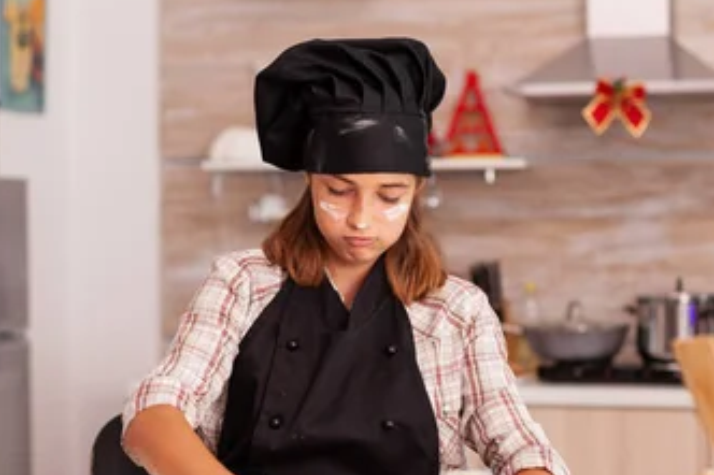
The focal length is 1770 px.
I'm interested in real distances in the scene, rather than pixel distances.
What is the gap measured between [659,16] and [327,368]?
2572mm

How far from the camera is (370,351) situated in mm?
2585

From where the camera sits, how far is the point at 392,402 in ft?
8.39

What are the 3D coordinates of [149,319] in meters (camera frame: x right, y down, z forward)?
(-0.63, 0.25, 5.35)

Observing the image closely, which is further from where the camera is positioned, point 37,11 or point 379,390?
point 37,11

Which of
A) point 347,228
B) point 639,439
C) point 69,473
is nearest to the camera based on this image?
point 347,228

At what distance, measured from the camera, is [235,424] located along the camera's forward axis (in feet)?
8.54

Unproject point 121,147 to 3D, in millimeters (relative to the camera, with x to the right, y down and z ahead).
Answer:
(-712, -273, 5373)

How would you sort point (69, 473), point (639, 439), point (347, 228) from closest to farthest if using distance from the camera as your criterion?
1. point (347, 228)
2. point (639, 439)
3. point (69, 473)

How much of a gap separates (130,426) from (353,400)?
13.1 inches

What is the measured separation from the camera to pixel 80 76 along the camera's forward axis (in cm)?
539

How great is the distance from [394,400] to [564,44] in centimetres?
265

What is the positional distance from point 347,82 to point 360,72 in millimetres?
25

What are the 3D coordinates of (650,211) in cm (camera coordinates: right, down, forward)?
(83, -7, 500)

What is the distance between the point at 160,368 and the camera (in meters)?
2.52

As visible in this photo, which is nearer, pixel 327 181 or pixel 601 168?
pixel 327 181

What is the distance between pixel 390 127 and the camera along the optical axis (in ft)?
8.00

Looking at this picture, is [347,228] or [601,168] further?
[601,168]

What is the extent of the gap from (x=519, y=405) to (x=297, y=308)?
1.17 feet

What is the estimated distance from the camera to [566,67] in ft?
15.8

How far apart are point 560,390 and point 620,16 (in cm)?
108

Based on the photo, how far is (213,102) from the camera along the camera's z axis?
5.30 meters

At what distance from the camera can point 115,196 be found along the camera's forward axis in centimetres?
537
